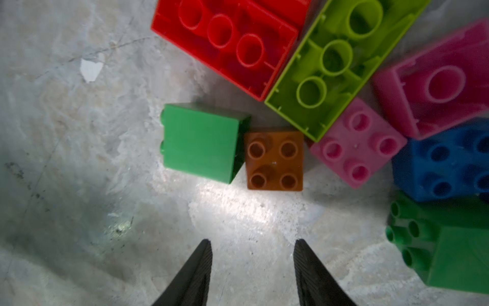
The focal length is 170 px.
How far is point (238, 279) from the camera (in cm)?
14.7
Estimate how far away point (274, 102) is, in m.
0.09
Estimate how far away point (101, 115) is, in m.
0.13
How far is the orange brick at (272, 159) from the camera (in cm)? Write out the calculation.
Real size ≈ 3.1 cm
Opposite edges: (245, 159), (303, 159)
Apparent size = 303 − 245 = 58 px
Depth = focal length × real size ÷ apparent size = 170 × 3.1 ÷ 58 = 9.1 cm
